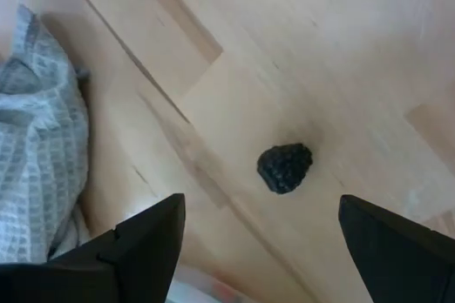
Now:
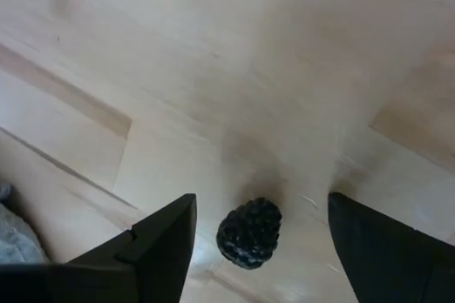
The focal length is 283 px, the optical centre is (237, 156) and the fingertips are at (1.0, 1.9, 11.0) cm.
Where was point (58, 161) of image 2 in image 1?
[141, 64]
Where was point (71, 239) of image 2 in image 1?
[118, 133]
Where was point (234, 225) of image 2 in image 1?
[275, 157]
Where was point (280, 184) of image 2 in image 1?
[317, 140]
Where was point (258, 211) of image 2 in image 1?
[297, 152]
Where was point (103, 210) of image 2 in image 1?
[160, 117]
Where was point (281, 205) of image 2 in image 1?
[315, 154]
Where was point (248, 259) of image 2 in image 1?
[279, 183]
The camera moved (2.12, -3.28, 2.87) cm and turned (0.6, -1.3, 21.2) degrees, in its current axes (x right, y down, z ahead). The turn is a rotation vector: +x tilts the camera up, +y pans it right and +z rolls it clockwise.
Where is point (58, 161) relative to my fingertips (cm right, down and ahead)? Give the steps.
Match in image 1: (141, 64)
Lens distortion: small
Without the rotation = (141, 64) rotated by (-0.6, 1.3, -21.2) degrees = (122, 107)
Shift in x = 122 - 58 = 64 px
Pixels from centre = 122 - 237 = -115 px
Depth = (focal length * move right - pixels from centre * move ahead) / shift = (283 * 2.12 - (-115) * 2.87) / 64 = (599.96 - (-330.05)) / 64 = 930.01 / 64 = 14.5 cm
Right of the camera = (x - centre x) * depth / focal length = (58 - 237) * 14.5 / 283 = -9.2 cm
Down from the camera = (y - centre y) * depth / focal length = (161 - 156) * 14.5 / 283 = 0.3 cm
From the fingertips = (right, down, depth) - fingertips = (-9.2, 0.3, 14.5) - (1.0, 1.9, 11.0) = (-10.2, -1.6, 3.5) cm
Would closing now pinch that exact spot? no
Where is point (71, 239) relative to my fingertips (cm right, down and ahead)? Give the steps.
Match in image 1: (118, 133)
Lens distortion: small
Without the rotation = (118, 133) rotated by (-0.6, 1.3, -21.2) degrees = (126, 179)
Shift in y = 179 - 239 = -60 px
Pixels from centre = 179 - 156 = 23 px
Depth = (focal length * move down - pixels from centre * move ahead) / shift = (283 * (-3.28) - 23 * 2.87) / (-60) = (-928.24 - 66.01) / (-60) = -994.25 / (-60) = 16.6 cm
Right of the camera = (x - centre x) * depth / focal length = (71 - 237) * 16.6 / 283 = -9.7 cm
Down from the camera = (y - centre y) * depth / focal length = (239 - 156) * 16.6 / 283 = 4.9 cm
From the fingertips = (right, down, depth) - fingertips = (-9.7, 4.9, 16.6) - (1.0, 1.9, 11.0) = (-10.7, 3.0, 5.6) cm
Would closing now pinch that exact spot? no
